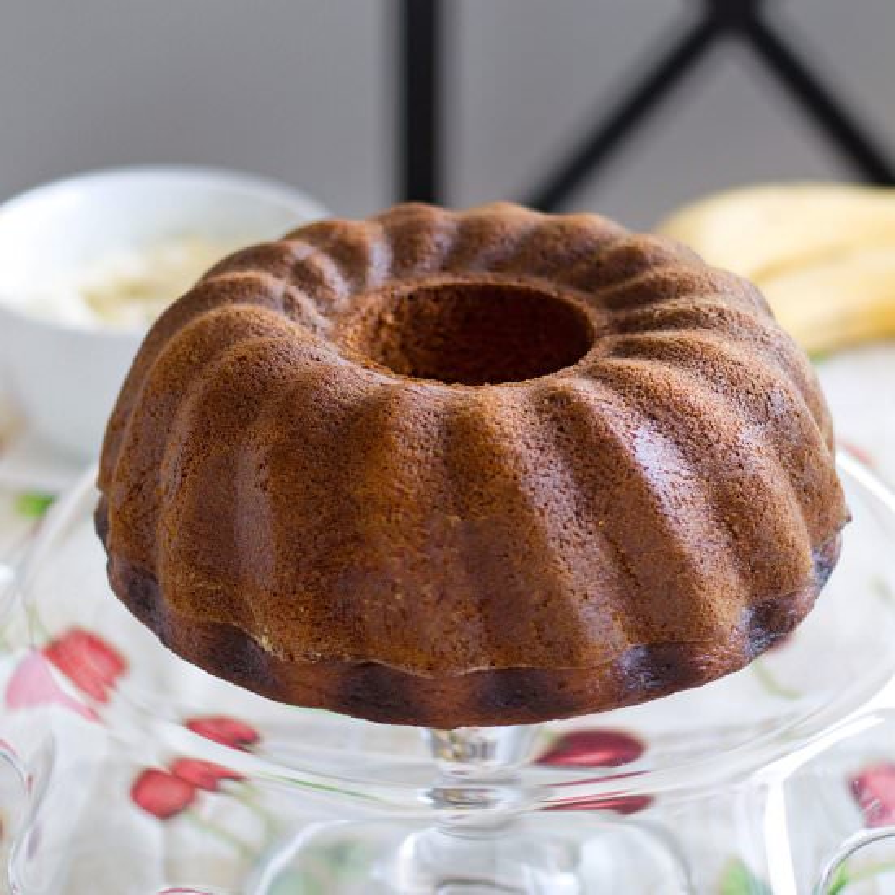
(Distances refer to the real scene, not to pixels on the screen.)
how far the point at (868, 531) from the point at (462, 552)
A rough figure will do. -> 22 cm
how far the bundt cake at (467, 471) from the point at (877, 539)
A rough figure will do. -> 21 cm
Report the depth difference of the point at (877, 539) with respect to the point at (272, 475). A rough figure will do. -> 14 cm
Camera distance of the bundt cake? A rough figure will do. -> 72 cm
